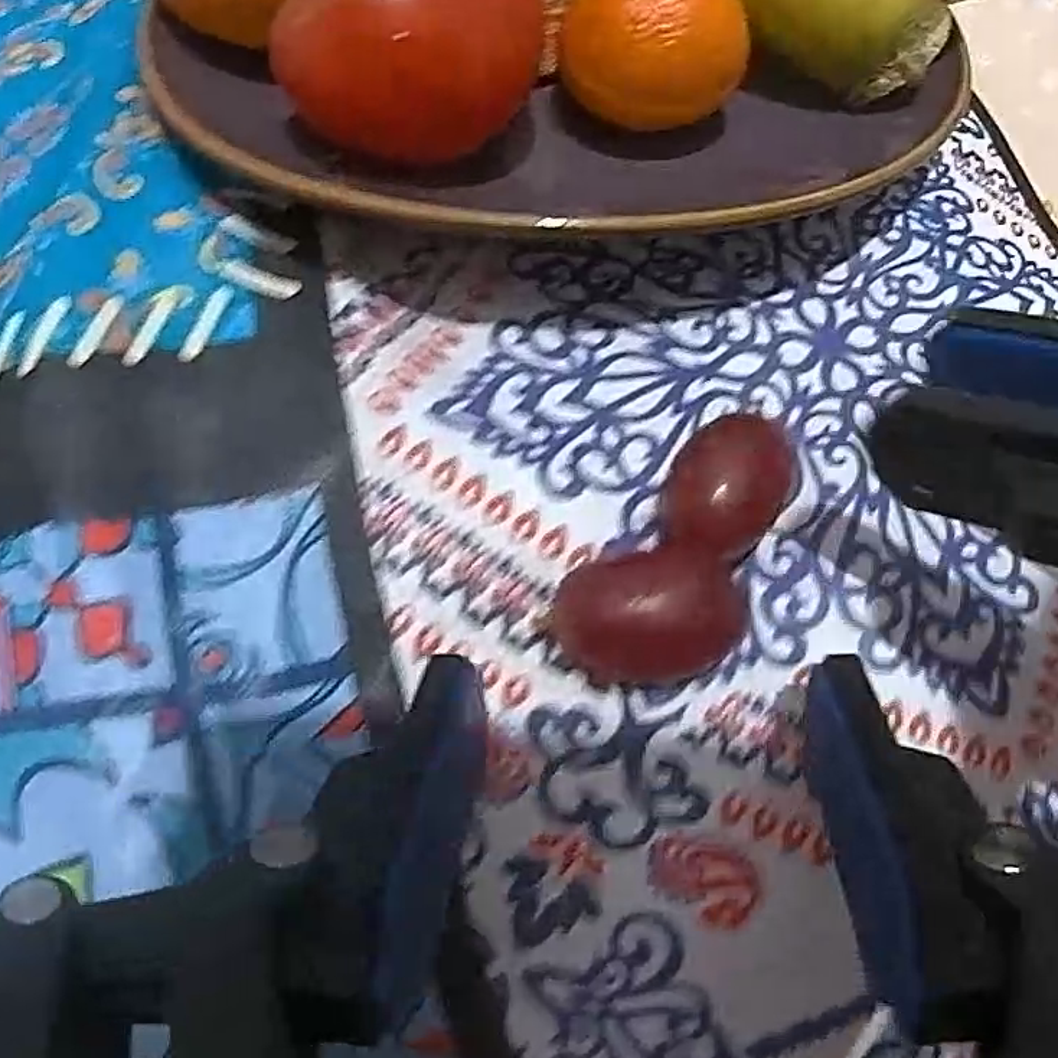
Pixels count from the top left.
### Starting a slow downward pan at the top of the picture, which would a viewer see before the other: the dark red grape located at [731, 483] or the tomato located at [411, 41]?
the tomato

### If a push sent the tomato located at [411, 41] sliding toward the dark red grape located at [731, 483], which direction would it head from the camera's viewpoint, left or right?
right

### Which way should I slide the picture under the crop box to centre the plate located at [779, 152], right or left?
left

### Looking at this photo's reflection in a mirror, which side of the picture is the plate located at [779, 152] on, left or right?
left

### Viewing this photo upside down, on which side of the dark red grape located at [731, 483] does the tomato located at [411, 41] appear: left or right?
right

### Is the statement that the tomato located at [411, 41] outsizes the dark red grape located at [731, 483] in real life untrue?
no

